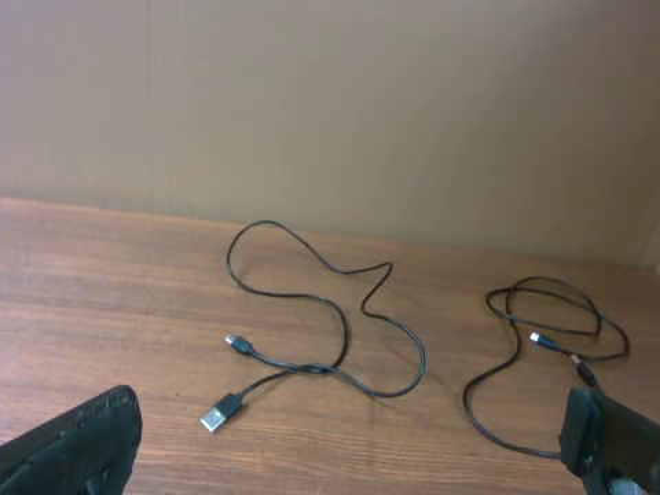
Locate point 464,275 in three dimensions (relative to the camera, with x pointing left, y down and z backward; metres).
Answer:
(-0.172, 0.036, -0.560)

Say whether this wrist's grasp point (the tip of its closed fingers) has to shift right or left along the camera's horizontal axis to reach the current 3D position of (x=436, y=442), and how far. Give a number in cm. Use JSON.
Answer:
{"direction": "right", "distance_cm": 7.2}

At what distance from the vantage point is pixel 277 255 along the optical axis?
0.554 m

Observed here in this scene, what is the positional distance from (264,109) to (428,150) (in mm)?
221

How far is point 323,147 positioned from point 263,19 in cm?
16.7

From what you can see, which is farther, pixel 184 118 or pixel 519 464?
pixel 184 118

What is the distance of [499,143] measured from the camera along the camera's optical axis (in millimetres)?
586

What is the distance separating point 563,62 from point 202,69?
450mm

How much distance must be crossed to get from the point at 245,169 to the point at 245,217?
70mm

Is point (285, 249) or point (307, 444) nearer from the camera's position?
point (307, 444)

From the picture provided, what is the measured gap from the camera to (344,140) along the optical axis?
1.938 ft

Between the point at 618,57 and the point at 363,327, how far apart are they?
0.470 metres

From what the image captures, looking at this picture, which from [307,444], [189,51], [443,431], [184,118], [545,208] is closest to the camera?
[307,444]

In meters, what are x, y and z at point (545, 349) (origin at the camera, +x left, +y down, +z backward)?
(-0.217, 0.103, -0.435)

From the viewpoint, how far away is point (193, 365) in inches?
14.50

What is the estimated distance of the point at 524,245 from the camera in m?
0.650

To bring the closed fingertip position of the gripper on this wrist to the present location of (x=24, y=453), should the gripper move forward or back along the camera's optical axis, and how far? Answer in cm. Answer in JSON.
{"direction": "back", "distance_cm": 2.7}

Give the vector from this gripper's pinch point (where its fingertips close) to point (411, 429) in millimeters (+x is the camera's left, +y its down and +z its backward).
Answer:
(-55, 101, -234)

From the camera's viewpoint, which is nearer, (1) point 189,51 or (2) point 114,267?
(2) point 114,267

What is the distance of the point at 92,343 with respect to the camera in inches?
14.90

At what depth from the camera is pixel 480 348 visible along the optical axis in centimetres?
42.6

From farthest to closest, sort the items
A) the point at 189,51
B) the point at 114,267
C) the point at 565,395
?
1. the point at 189,51
2. the point at 114,267
3. the point at 565,395

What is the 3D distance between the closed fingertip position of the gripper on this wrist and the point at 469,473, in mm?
254

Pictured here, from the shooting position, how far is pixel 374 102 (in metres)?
0.568

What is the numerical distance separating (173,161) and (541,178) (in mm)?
504

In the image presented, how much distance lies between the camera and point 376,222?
0.638m

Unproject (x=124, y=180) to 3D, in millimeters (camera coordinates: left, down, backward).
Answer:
(278, -90, -622)
